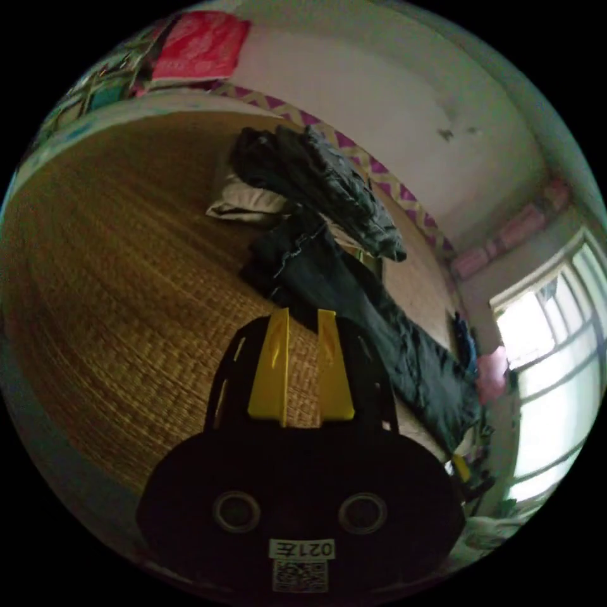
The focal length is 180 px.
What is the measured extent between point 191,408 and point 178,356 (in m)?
0.055

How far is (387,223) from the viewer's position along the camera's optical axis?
42.6 cm

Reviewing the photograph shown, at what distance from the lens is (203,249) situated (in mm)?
224

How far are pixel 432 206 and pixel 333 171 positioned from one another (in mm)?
2279

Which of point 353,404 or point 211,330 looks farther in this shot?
point 211,330

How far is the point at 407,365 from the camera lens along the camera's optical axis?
39.6 centimetres

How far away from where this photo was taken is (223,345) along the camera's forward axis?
0.621ft

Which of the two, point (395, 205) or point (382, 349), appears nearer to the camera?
point (382, 349)

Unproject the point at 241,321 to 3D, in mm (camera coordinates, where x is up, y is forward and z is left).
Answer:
(-16, 214, 83)

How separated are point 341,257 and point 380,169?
6.588 feet

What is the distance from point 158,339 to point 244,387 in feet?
0.511

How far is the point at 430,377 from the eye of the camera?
457 millimetres

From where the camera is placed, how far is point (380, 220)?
0.360m

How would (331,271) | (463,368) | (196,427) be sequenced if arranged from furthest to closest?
(463,368) > (331,271) > (196,427)

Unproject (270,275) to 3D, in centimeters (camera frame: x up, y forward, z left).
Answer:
(4.6, 24.4, 5.2)

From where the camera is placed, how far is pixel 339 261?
1.147 feet

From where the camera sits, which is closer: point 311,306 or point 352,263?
point 311,306

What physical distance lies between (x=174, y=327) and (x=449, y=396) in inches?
32.58

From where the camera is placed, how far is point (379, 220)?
1.156 feet

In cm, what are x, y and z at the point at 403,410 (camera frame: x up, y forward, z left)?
(-23.5, 34.1, -22.1)

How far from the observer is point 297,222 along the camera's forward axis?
0.300 meters

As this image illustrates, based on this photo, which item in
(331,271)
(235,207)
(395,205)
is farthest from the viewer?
(395,205)

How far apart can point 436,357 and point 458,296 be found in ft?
5.292
